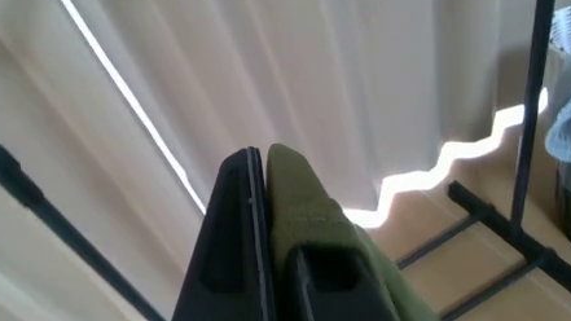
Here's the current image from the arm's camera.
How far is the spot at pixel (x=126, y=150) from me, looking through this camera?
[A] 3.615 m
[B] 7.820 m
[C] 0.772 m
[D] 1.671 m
C
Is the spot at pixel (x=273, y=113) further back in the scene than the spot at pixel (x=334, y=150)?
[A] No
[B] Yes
A
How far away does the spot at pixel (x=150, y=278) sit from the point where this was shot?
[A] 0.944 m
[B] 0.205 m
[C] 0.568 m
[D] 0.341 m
A
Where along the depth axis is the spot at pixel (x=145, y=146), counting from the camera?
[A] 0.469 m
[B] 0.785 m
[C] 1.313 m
B
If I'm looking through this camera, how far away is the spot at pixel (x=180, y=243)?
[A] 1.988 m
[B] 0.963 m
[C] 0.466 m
B
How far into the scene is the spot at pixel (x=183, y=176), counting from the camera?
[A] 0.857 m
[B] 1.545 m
A
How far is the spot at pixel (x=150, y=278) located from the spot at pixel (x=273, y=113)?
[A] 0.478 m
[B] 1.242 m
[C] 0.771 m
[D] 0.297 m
A
